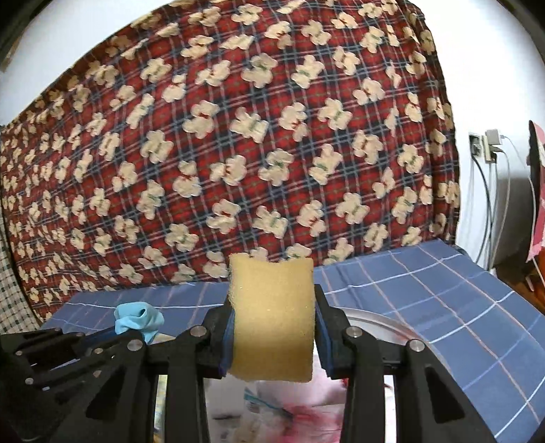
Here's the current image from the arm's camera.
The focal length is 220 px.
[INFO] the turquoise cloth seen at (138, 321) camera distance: 0.13 meters
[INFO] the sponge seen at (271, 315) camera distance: 0.09 meters
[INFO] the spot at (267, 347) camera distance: 0.09 meters
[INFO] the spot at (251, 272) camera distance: 0.10 meters
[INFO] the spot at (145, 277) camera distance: 0.48 meters
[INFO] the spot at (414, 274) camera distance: 0.37 meters
